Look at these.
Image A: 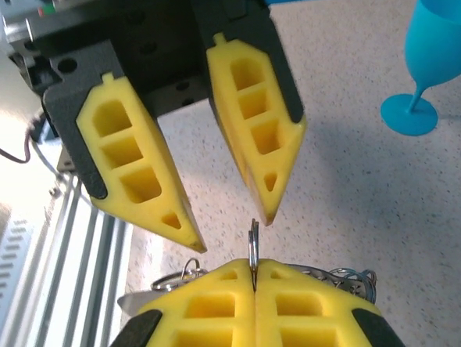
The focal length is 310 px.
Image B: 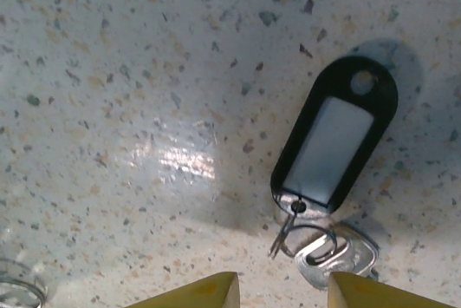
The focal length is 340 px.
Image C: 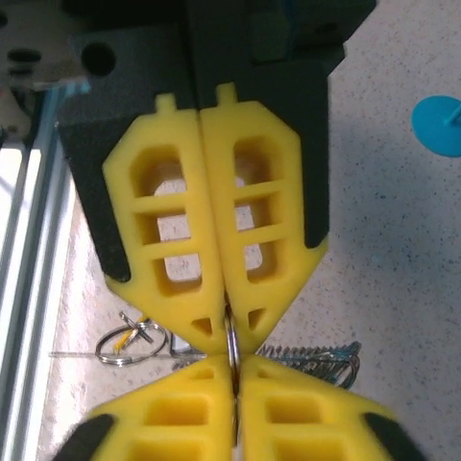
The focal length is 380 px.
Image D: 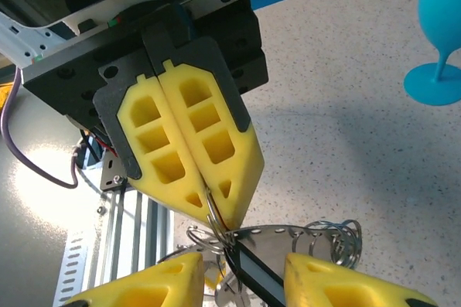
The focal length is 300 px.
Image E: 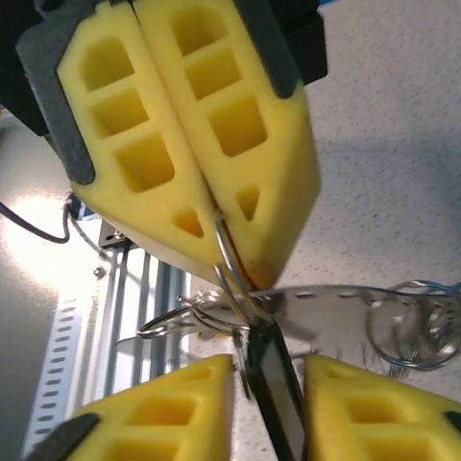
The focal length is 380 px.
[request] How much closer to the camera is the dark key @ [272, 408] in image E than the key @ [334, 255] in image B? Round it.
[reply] 3 cm
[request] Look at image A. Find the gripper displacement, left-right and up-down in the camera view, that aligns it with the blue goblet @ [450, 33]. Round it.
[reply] 18 cm right; 5 cm up
